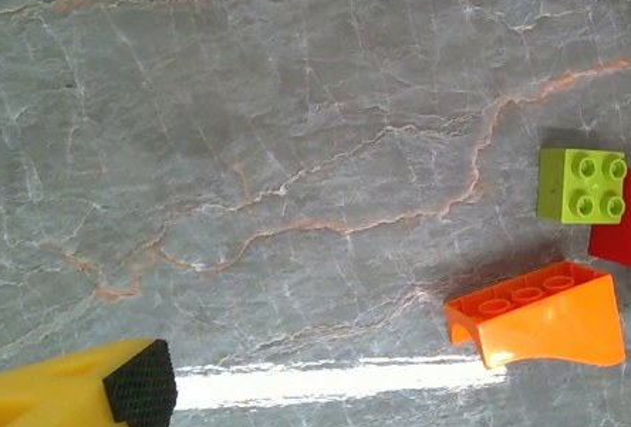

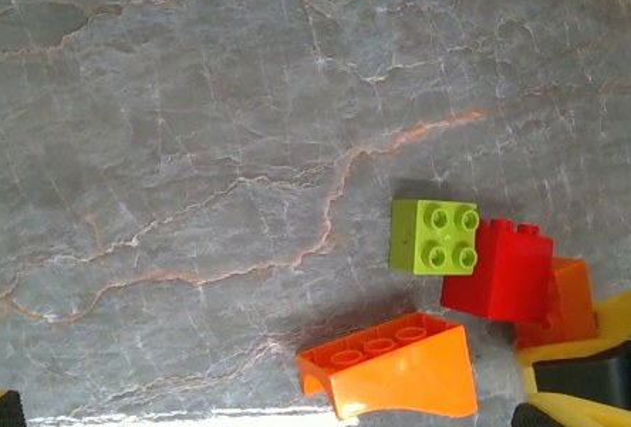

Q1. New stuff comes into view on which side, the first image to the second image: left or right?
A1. Right

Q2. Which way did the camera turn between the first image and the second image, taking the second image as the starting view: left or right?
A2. Left

